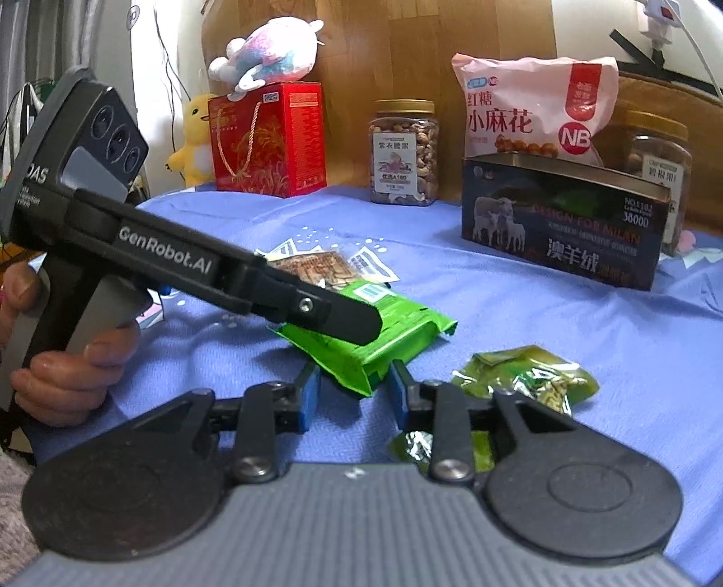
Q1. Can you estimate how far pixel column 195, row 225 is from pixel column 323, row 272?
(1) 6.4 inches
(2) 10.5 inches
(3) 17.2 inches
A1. 2

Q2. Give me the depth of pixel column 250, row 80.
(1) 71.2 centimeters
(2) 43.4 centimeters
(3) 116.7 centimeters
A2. 2

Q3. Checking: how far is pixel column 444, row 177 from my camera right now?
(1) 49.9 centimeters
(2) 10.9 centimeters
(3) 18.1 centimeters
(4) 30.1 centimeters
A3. 1

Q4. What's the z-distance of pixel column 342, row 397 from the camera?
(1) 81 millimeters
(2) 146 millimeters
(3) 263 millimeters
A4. 2

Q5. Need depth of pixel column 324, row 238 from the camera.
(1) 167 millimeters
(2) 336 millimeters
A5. 2

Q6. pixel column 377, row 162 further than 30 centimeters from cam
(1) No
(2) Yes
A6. 2

